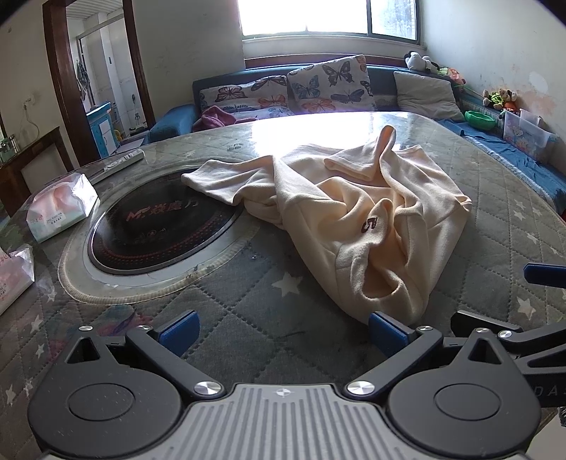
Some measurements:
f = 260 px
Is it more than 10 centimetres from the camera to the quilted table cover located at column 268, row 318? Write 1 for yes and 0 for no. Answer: 1
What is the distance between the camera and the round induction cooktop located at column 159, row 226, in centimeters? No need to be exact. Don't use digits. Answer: Twenty-nine centimetres
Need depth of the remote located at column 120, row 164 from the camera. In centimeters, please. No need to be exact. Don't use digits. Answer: Forty-five centimetres
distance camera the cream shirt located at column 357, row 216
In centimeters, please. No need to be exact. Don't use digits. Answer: Twenty-two centimetres
